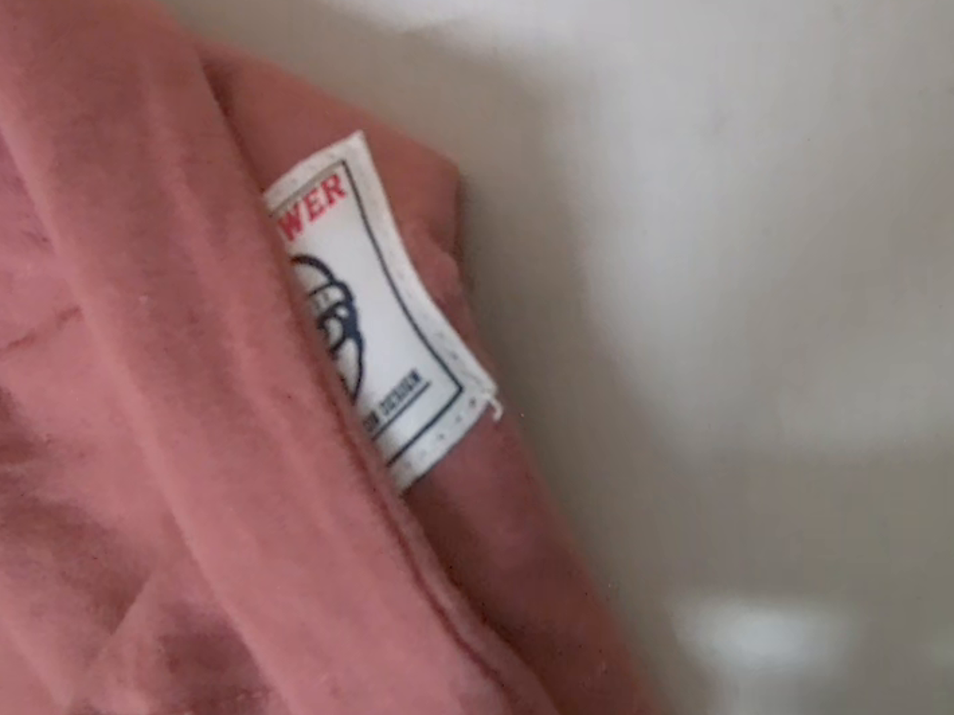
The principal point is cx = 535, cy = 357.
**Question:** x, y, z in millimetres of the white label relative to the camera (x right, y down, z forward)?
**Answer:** [-20, 1, 107]

